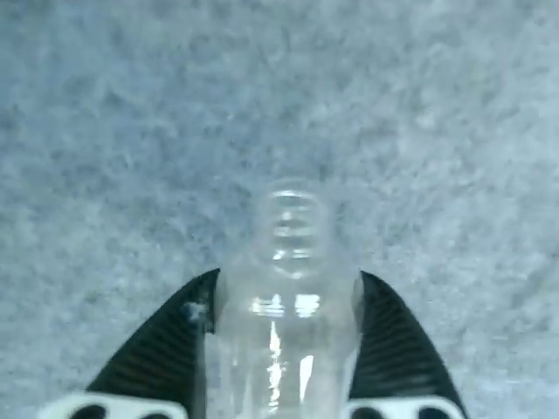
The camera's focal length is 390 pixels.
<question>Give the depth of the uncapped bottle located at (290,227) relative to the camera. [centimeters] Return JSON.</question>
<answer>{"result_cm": 11.7}</answer>
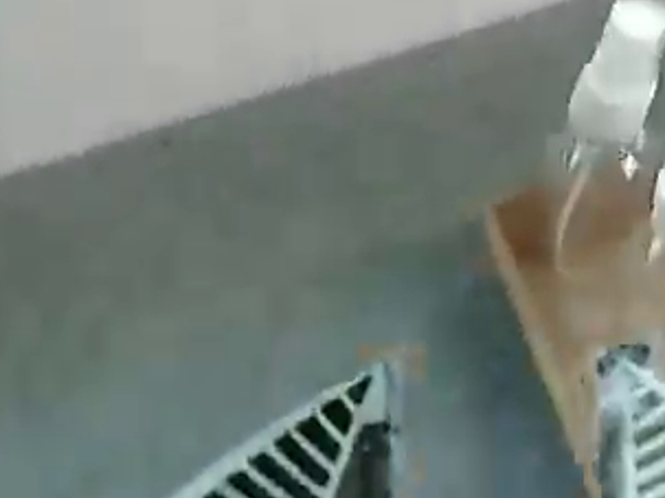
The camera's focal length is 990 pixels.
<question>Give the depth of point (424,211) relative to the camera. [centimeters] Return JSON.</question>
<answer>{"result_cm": 43.5}</answer>
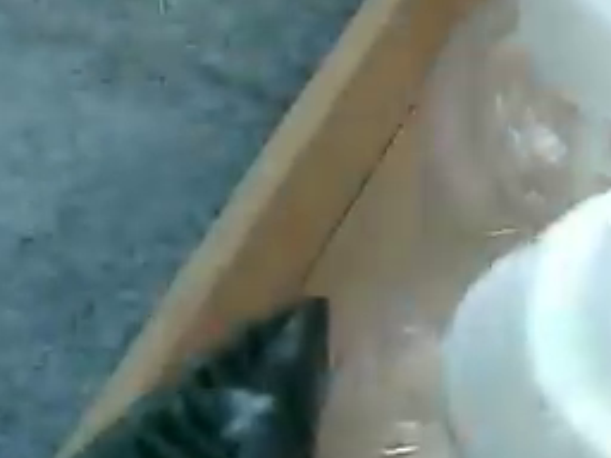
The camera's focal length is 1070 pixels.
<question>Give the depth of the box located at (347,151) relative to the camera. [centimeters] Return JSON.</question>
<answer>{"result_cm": 20.0}</answer>
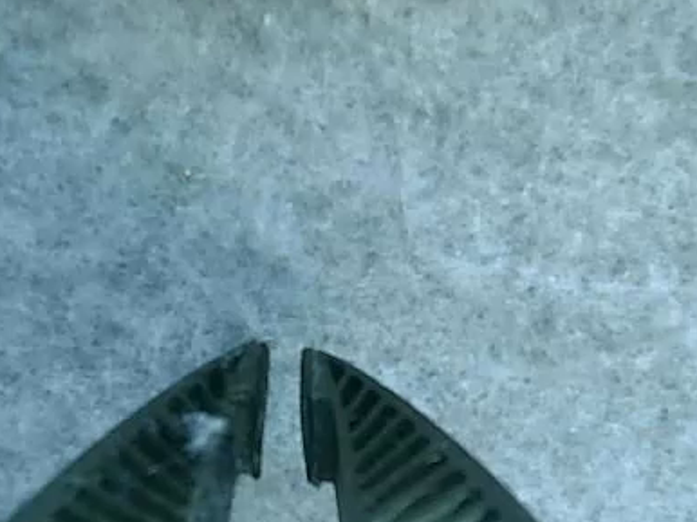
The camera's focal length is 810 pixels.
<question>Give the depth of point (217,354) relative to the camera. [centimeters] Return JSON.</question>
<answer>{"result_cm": 13.2}</answer>
